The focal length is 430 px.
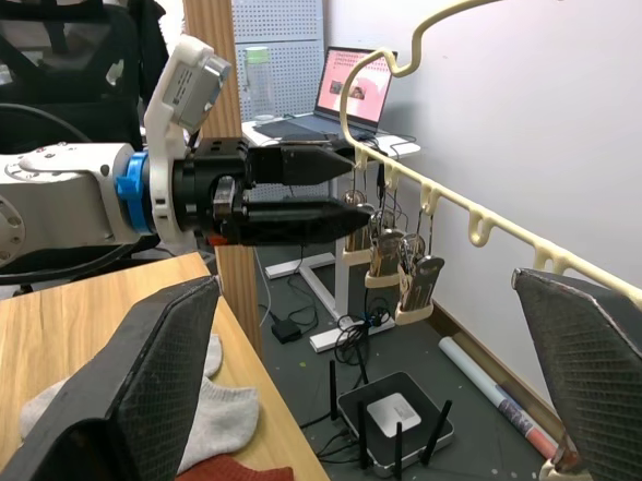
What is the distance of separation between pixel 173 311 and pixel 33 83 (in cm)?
112.0

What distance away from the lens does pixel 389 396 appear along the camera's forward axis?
1.095 metres

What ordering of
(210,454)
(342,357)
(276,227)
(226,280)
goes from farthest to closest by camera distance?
(342,357) → (226,280) → (210,454) → (276,227)

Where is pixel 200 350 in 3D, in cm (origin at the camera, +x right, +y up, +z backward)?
(-2.6, -2.4, -9.3)

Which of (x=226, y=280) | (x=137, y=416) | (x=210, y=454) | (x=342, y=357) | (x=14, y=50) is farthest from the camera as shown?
(x=342, y=357)

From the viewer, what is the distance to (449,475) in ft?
3.157

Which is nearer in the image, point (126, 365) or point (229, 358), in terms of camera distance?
point (126, 365)

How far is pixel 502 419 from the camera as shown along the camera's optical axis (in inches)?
42.68

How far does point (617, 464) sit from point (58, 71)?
117.4 cm

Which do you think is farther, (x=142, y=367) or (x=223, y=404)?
(x=223, y=404)

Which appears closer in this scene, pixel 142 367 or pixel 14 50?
pixel 142 367

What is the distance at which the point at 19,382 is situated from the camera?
434 mm

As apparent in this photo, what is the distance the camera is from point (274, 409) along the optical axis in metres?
0.392

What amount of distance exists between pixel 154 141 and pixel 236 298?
1.216 ft

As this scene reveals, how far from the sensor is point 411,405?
3.513 feet

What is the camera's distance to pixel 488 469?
973mm

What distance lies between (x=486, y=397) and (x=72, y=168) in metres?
1.177

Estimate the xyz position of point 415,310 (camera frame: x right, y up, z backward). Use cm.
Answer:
(5.1, -3.8, -22.9)

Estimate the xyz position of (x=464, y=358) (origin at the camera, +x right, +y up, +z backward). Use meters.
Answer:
(0.420, -0.346, -1.233)

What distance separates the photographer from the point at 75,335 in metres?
0.496

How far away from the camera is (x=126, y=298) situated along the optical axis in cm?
55.9

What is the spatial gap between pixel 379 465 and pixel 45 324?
29.36 inches

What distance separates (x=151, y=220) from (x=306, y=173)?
0.346 feet
